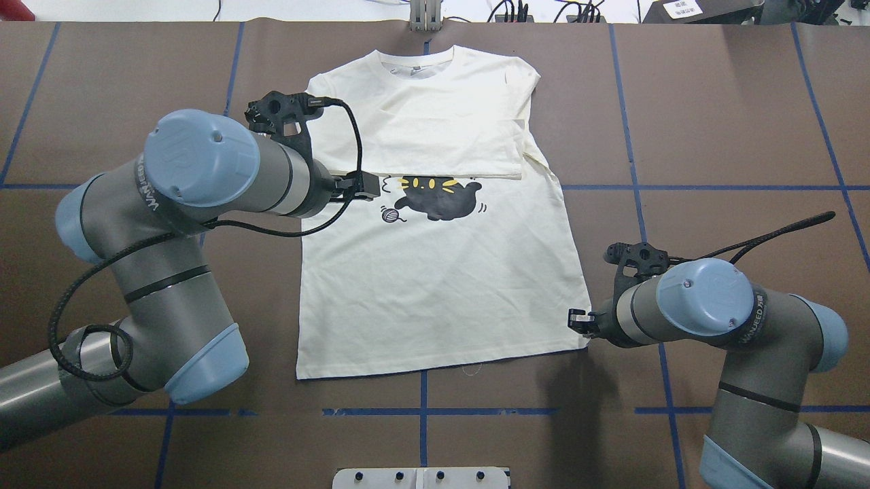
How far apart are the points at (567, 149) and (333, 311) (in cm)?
54.3
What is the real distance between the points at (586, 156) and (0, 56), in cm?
121.7
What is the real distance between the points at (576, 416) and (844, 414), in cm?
43.3
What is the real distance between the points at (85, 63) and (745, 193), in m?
1.349
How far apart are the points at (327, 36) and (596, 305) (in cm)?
78.3
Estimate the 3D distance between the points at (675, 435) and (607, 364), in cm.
14.4
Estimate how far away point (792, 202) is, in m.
0.898
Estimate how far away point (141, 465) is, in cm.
72.3
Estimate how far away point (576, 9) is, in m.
1.178
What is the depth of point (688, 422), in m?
0.759
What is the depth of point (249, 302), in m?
0.819
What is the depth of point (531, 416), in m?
0.757
